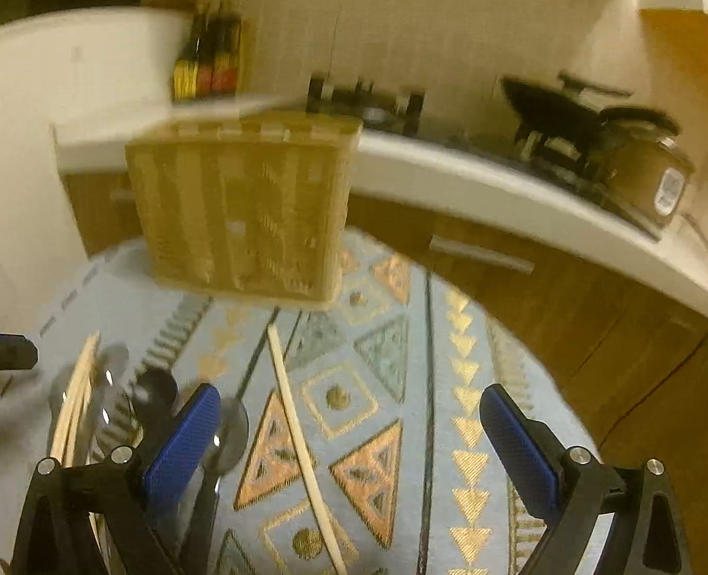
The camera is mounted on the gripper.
Pixel (381,138) is how far from the camera?
about 35.5 centimetres
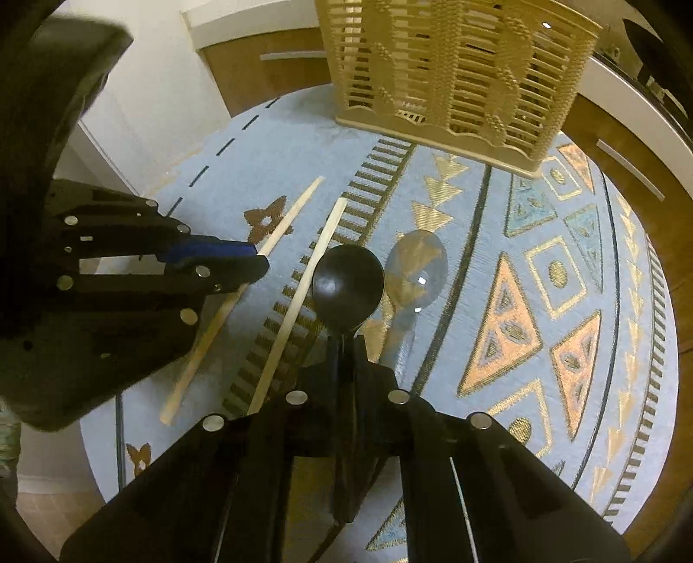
Pixel (394,354) is how far from the camera?
about 13.0 centimetres
